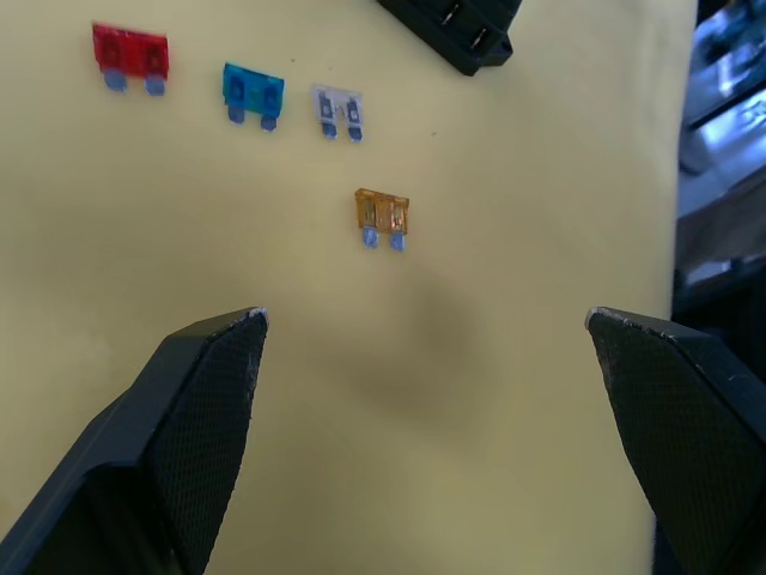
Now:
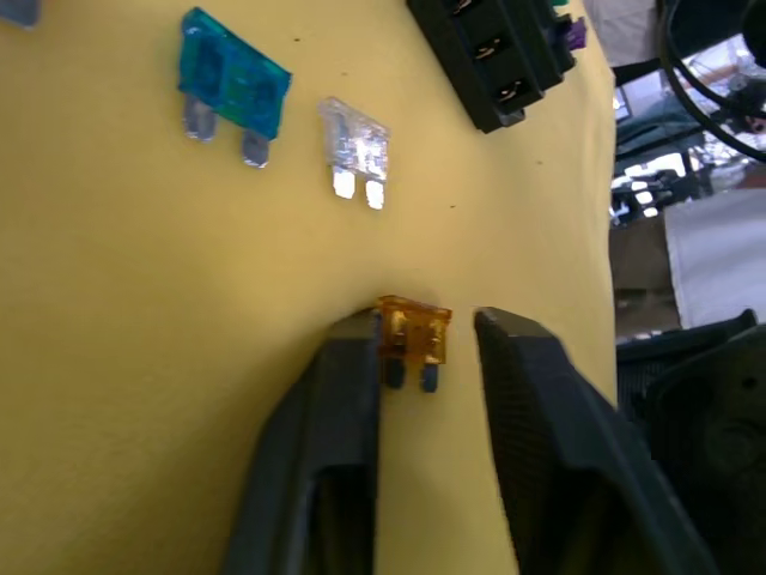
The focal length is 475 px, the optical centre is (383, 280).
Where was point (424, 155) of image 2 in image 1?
[401, 103]
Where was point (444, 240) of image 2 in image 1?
[422, 155]
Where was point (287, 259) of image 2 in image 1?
[294, 176]
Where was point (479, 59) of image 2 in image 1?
[444, 24]
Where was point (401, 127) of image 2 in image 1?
[379, 89]
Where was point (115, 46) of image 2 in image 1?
[192, 92]
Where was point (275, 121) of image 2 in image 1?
[279, 106]
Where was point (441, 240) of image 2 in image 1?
[419, 155]
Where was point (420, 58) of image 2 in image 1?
[398, 39]
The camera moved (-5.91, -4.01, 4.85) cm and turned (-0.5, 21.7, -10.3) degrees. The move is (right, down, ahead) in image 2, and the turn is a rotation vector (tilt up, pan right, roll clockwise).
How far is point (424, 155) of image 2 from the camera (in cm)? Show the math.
In image 1: (401, 103)
Lens distortion: small
Without the rotation = (401, 103) rotated by (0.5, -21.7, 10.3) degrees = (250, 79)
Disparity in x = 250 - 424 = -174 px
Pixels from centre = 250 - 383 = -133 px
Depth = (focal length * move right - pixels from centre * move ahead) / disparity = (475 * (-5.91) - (-133) * 4.85) / (-174) = (-2807.25 - (-645.05)) / (-174) = -2162.2 / (-174) = 12.4 cm
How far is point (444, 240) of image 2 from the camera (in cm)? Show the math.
In image 1: (422, 155)
Lens distortion: small
Without the rotation = (422, 155) rotated by (0.5, -21.7, 10.3) degrees = (262, 139)
Disparity in x = 262 - 444 = -182 px
Pixels from centre = 262 - 383 = -121 px
Depth = (focal length * move right - pixels from centre * move ahead) / disparity = (475 * (-5.91) - (-121) * 4.85) / (-182) = (-2807.25 - (-586.85)) / (-182) = -2220.4 / (-182) = 12.2 cm
